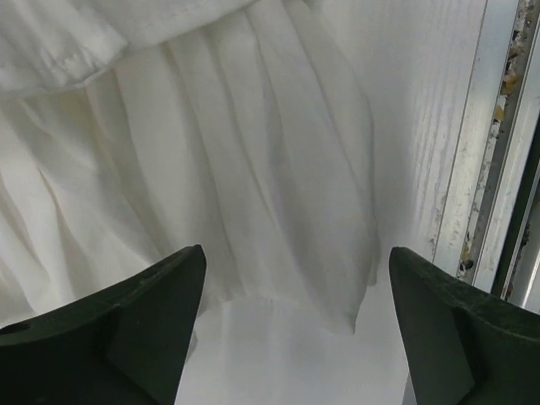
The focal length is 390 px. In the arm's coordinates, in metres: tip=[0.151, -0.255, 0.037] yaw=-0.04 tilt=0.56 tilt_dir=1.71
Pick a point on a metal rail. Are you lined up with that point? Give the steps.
Metal rail: at (528, 166)
Spot straight below the gripper: (304, 228)
Gap right in the image ≈ 0.097 m
Gap up in the image ≈ 0.027 m
Image right, in the arm's axes = (cos(yaw), sin(yaw)) = (cos(-0.04), sin(-0.04)) = (0.999, -0.040)
Image up, in the arm's axes = (-sin(yaw), cos(yaw)) = (0.040, 0.999)
Move = gap right * image right + gap up * image up = 0.097 * (0.999, -0.040) + 0.027 * (0.040, 0.999) = (0.098, 0.023) m
New position = tip + move = (0.151, -0.255) + (0.098, 0.023) = (0.249, -0.232) m
Distance to move = sqrt(0.098^2 + 0.023^2) = 0.101 m
Lined up (within 0.02 m)? 0.101 >= 0.02, so no
